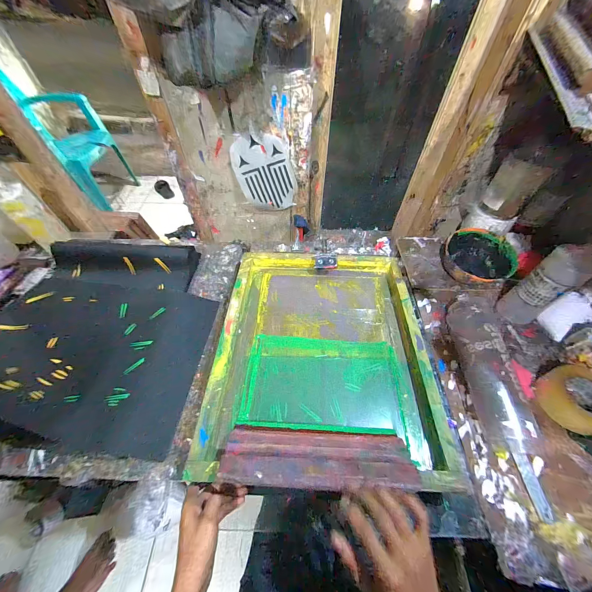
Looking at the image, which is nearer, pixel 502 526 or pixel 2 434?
pixel 502 526

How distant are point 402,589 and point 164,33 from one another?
80.7 cm

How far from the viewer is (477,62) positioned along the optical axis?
1.916 ft

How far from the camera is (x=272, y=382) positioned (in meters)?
0.543

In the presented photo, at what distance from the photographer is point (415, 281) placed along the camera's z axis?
73.5cm

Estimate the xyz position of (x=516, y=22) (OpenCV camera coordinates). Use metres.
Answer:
(0.441, -0.548, 0.505)

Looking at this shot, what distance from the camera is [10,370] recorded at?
0.516 metres

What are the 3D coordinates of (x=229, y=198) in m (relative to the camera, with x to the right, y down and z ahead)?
(-0.213, -0.313, 0.803)

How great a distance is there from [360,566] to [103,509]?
1044mm

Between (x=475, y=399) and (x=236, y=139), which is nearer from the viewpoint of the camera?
(x=475, y=399)

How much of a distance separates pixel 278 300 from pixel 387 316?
28.9 centimetres

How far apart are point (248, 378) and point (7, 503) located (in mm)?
1236

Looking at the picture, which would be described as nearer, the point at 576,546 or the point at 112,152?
the point at 576,546

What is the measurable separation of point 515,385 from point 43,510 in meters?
1.287

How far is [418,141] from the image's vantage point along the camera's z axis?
800 millimetres

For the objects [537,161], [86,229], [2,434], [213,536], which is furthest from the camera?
[86,229]

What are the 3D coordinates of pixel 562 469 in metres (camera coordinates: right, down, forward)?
(0.498, 0.324, 0.470)

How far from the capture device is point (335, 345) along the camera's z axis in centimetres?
60.0

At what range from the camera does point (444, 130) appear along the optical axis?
27.86 inches

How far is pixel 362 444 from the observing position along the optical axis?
0.433 m

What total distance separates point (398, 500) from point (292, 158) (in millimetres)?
755

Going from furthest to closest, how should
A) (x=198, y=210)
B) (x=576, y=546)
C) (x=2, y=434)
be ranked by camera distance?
(x=198, y=210) > (x=2, y=434) > (x=576, y=546)

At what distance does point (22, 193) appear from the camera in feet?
2.245
